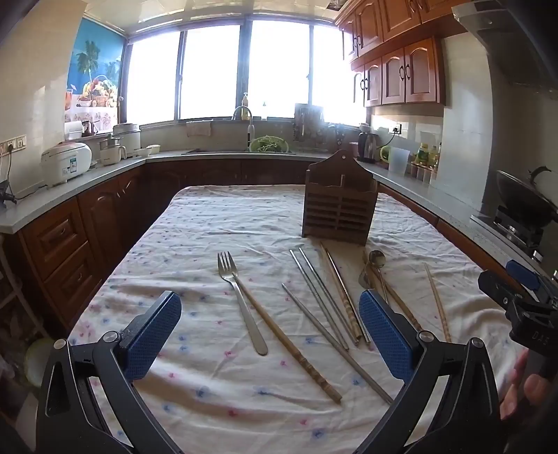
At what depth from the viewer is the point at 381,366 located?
0.583 feet

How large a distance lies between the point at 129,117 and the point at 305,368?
259.2cm

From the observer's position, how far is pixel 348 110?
185.7 centimetres

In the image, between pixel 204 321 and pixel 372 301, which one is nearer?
pixel 372 301

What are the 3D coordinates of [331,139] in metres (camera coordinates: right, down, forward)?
(0.541, -0.765, 1.672)

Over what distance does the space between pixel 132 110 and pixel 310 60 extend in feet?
6.352

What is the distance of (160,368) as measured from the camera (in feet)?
0.544

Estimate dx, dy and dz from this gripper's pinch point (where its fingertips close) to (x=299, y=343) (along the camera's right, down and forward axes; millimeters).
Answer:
(35, 93, 86)

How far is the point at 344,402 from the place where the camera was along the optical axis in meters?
0.144

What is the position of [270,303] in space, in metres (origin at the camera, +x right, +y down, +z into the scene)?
(0.002, 0.098, 0.273)

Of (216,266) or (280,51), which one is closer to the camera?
(216,266)

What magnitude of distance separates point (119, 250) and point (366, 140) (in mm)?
1801

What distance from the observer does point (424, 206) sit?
63.3 cm

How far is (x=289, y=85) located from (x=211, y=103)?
0.791 meters

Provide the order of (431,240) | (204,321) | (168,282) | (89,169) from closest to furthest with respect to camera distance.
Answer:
(204,321) → (168,282) → (431,240) → (89,169)

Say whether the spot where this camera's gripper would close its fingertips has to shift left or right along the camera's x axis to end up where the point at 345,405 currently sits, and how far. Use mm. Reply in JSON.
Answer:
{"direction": "right", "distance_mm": 72}

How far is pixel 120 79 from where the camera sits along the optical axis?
1.465 metres

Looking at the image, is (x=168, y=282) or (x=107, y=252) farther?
(x=107, y=252)

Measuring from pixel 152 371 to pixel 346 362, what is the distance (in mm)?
203

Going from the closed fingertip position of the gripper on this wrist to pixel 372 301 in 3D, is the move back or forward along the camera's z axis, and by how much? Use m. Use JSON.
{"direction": "back", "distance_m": 0.039}

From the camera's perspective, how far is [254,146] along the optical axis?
1.595 meters

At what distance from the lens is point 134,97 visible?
1667 mm

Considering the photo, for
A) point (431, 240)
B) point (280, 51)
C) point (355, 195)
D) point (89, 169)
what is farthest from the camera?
point (280, 51)

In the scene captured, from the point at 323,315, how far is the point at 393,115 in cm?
193.8

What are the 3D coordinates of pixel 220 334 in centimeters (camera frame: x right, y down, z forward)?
(-5.5, 11.9, 22.2)

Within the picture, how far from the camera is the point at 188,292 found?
27.9cm

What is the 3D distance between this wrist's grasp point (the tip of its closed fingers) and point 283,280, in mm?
194
